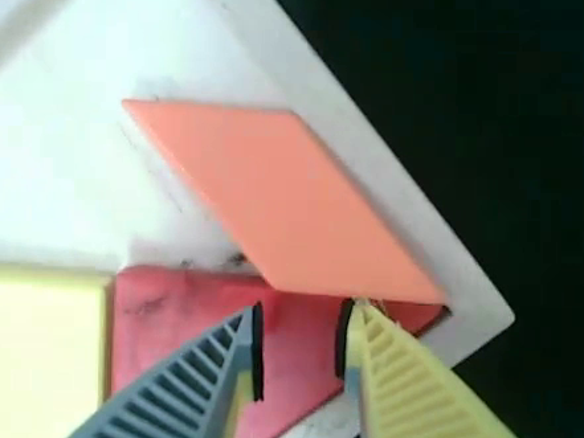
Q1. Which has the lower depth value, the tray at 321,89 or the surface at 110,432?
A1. The surface at 110,432

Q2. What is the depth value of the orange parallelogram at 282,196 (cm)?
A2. 12.1 cm

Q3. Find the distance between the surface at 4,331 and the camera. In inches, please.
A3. 5.1 in

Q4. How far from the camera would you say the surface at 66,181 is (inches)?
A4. 5.0 in

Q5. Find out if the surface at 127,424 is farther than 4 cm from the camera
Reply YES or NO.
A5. YES

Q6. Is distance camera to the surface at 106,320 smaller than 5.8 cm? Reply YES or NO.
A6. NO

